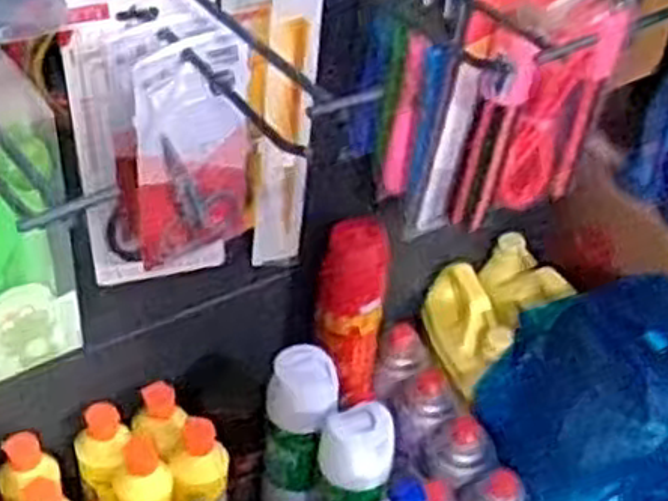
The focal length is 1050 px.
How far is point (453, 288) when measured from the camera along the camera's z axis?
1.104 m

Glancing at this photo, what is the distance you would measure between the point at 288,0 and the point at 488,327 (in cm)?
46.8

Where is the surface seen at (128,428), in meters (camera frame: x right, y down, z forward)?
(-0.183, 0.158, 0.923)

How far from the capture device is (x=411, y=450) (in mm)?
1025

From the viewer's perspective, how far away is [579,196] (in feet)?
4.100

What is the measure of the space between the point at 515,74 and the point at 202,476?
437mm

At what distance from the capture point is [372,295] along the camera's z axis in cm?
97.6

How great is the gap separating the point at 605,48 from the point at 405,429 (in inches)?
17.22

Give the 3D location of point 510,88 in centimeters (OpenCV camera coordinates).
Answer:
(11.8, -10.8, 72.5)

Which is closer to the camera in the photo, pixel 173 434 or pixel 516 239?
pixel 173 434

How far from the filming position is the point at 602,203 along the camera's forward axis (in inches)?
48.23

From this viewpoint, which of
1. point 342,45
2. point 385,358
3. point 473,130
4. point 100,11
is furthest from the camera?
point 385,358

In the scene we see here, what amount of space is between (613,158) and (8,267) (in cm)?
77.5

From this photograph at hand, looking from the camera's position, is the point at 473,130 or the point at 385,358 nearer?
the point at 473,130

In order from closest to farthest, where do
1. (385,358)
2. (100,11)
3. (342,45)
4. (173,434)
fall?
(100,11) < (342,45) < (173,434) < (385,358)

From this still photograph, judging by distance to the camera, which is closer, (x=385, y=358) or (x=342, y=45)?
(x=342, y=45)

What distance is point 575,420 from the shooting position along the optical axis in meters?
0.946

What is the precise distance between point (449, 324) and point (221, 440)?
275mm

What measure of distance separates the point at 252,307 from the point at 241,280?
0.094ft

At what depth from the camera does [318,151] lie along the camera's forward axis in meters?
0.928

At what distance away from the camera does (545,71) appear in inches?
29.24

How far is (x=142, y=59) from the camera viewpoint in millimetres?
576

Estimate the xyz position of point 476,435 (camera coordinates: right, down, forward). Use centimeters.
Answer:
(13.2, 17.2, 97.5)
